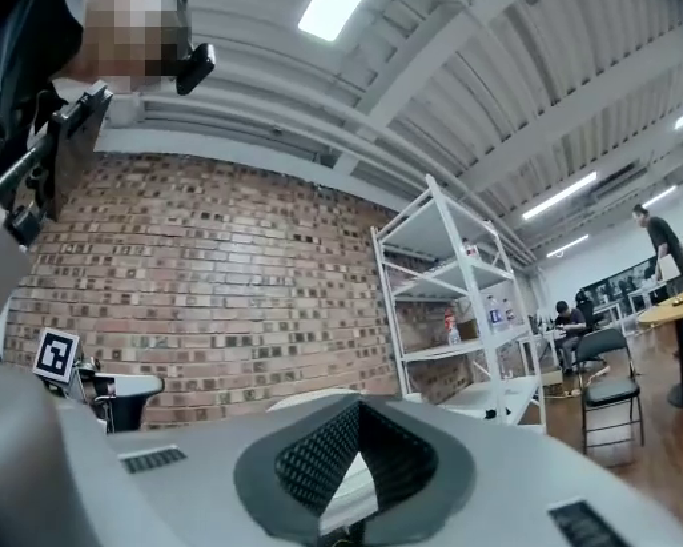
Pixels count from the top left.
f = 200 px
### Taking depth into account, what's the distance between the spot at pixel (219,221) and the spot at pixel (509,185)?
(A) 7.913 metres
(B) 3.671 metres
B

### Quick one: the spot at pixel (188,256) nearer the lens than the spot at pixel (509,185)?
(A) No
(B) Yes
B

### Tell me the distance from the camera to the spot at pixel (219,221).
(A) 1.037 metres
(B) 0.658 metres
A

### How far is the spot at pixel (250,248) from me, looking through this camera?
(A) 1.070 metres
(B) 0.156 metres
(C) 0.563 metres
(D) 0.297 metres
A

